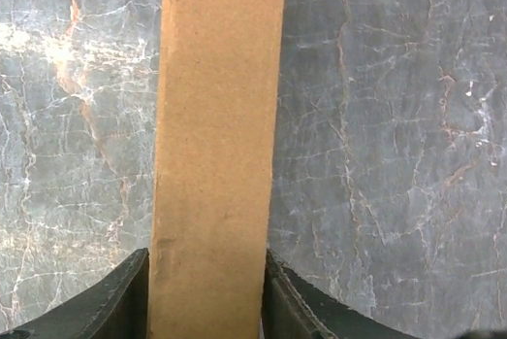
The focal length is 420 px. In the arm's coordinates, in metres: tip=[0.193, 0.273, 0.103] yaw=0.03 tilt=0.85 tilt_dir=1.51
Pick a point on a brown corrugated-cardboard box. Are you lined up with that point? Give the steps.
Brown corrugated-cardboard box: pixel (220, 8)
Where the gripper would land if it went straight down: (203, 256)
Gap right in the image ≈ 0.000 m
Gap up in the image ≈ 0.068 m
Image right, in the arm's axes = (cos(yaw), sin(yaw)) = (cos(0.03), sin(0.03)) = (1.000, 0.030)
Image up, in the arm's axes = (-sin(yaw), cos(yaw)) = (-0.030, 1.000)
Move = gap right * image right + gap up * image up = 0.000 * (1.000, 0.030) + 0.068 * (-0.030, 1.000) = (-0.002, 0.068) m
Target = tip + move = (0.193, 0.273) + (-0.002, 0.068) = (0.191, 0.341) m
Distance to move = sqrt((-0.002)^2 + 0.068^2) = 0.068 m
Lined up (within 0.02 m)? 0.068 >= 0.02, so no
